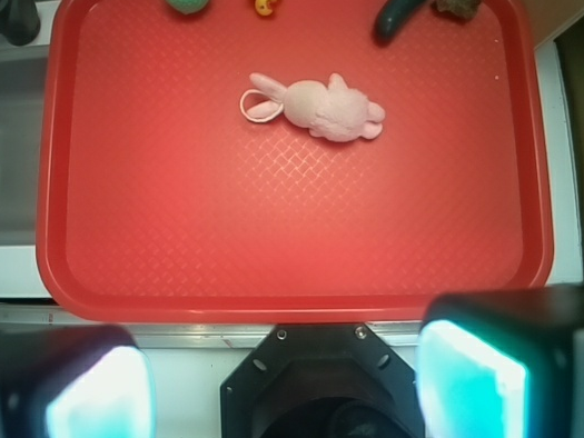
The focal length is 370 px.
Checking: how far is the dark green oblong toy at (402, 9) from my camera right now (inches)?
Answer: 11.7 inches
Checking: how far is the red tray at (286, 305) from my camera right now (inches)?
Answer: 11.1 inches
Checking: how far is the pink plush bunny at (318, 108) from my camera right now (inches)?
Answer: 10.7 inches
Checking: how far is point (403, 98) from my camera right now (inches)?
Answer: 12.2 inches
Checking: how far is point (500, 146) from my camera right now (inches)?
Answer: 12.2 inches
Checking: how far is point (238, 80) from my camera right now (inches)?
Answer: 12.0 inches
